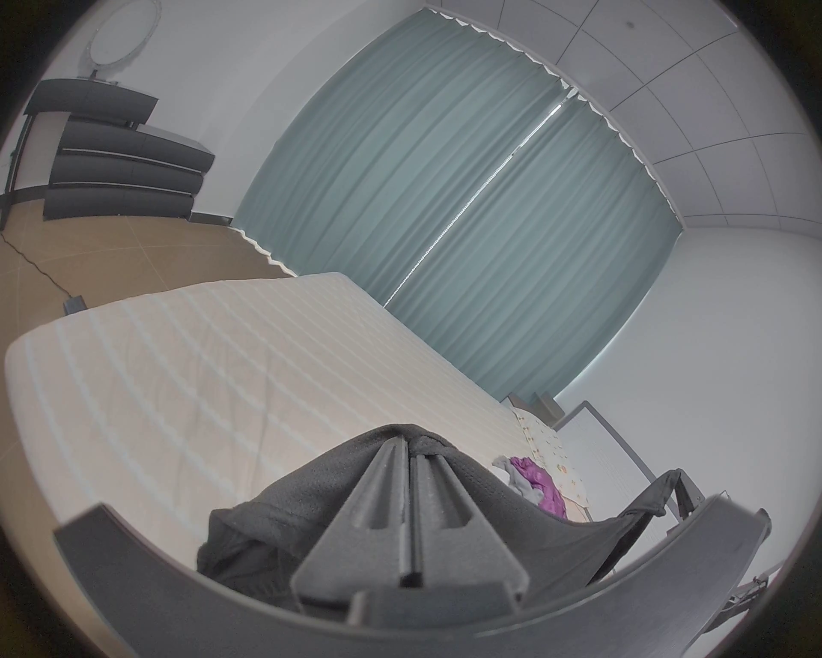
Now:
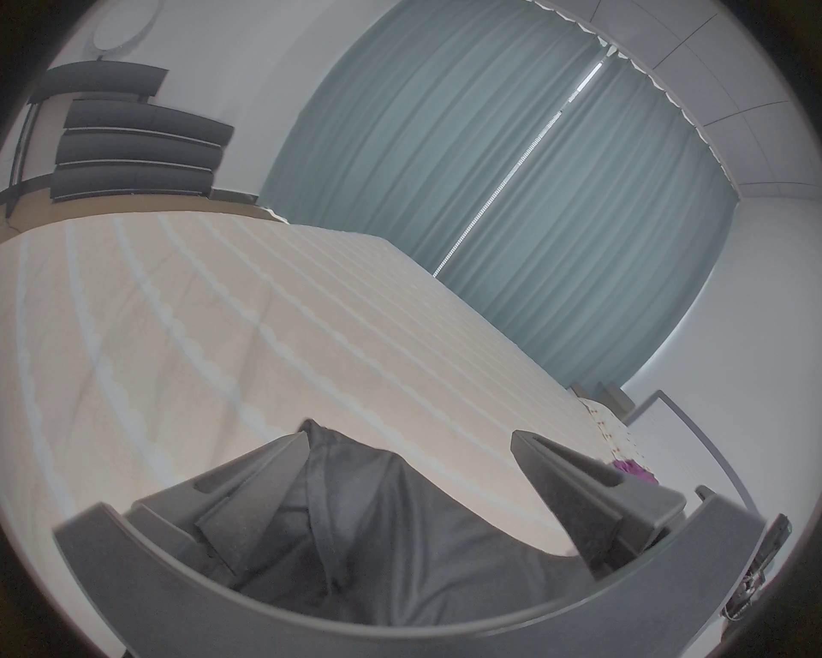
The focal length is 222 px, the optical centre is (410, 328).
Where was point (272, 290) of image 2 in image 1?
[269, 350]
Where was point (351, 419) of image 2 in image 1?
[314, 419]
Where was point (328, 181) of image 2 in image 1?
[297, 212]
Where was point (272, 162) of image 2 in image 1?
[247, 187]
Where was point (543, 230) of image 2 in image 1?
[480, 267]
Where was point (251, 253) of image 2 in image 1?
[251, 322]
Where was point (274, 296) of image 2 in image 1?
[271, 354]
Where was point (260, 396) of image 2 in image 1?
[275, 410]
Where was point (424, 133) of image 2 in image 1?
[384, 176]
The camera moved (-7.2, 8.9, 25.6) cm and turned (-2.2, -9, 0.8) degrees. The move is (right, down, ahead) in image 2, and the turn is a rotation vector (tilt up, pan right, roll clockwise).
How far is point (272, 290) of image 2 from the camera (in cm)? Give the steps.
Match in image 1: (269, 350)
Lens distortion: too large to triangulate
Depth: about 26.8 cm
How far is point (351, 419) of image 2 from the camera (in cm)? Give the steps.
Match in image 1: (314, 419)
Lens distortion: too large to triangulate
Depth: about 19.9 cm
